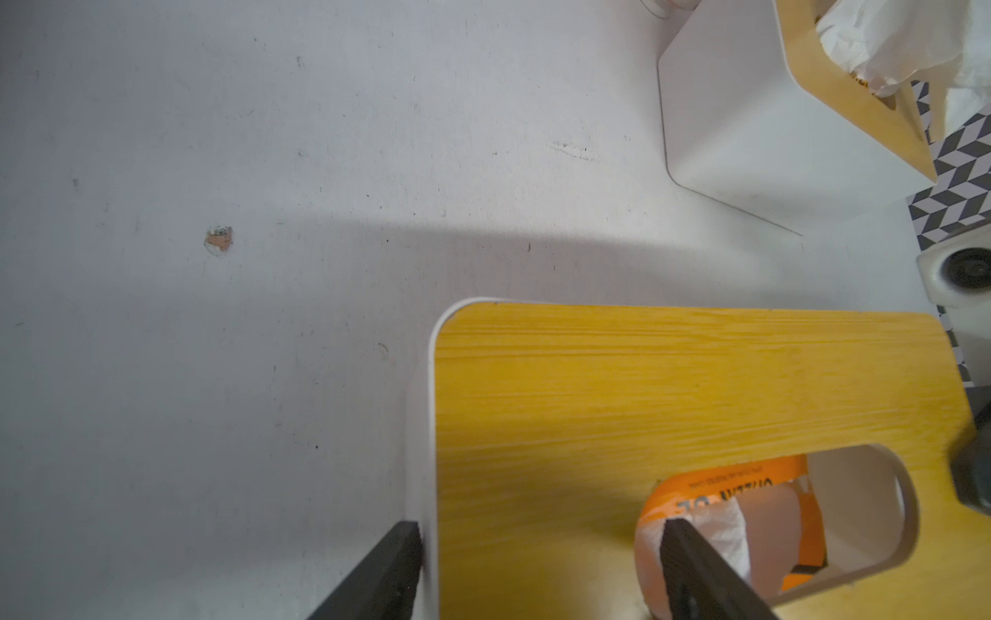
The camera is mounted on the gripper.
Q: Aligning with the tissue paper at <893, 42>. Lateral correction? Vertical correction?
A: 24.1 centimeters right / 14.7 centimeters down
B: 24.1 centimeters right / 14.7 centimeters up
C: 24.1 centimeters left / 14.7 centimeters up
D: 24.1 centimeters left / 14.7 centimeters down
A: B
